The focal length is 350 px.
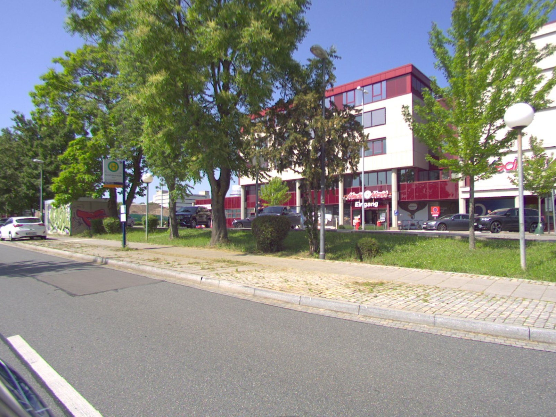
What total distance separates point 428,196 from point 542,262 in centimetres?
3316

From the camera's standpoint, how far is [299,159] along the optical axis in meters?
11.1

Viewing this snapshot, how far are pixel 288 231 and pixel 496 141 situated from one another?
6.91 metres

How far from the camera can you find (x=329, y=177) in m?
9.55

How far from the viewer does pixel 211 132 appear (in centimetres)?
1256

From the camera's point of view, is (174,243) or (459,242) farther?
(174,243)

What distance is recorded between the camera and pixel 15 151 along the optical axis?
1587 inches

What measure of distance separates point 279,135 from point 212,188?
479 cm

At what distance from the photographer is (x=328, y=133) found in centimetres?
914

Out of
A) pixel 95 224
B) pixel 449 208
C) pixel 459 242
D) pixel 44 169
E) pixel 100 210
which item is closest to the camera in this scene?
pixel 459 242

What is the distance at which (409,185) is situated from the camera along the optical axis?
132 ft

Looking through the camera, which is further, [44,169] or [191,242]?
[44,169]

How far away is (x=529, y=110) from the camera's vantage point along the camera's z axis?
7124 millimetres

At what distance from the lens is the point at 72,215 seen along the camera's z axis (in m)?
26.2

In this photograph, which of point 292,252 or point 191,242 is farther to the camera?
point 191,242

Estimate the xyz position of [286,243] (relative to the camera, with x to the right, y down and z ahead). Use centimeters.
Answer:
(34, 132, 1332)

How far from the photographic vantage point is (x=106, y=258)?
10932 millimetres

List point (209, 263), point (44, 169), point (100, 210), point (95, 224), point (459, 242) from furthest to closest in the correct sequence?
1. point (44, 169)
2. point (100, 210)
3. point (95, 224)
4. point (459, 242)
5. point (209, 263)

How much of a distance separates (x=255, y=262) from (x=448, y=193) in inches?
1321

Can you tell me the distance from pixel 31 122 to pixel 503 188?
4834cm

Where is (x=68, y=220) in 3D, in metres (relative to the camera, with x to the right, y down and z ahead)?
(-15.45, 0.87, 26.18)

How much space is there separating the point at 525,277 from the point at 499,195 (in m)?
31.0

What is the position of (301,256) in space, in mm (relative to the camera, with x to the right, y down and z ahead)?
(731, 1456, 10729)
